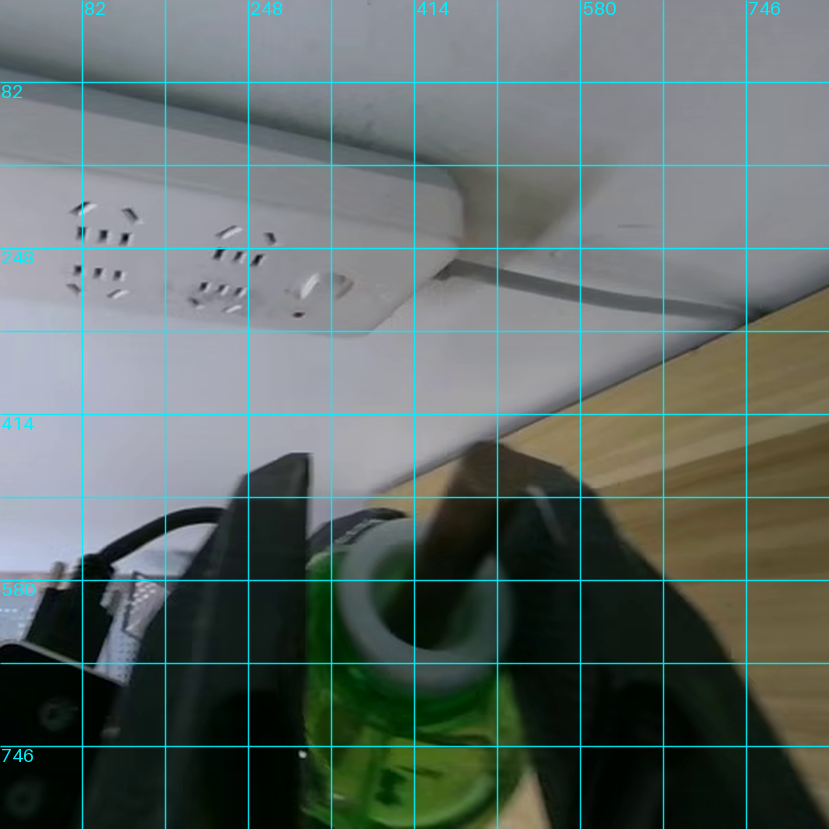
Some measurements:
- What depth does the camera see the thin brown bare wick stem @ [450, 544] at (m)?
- That's 0.074 meters.
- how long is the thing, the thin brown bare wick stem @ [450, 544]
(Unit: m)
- It comes to about 0.025 meters.
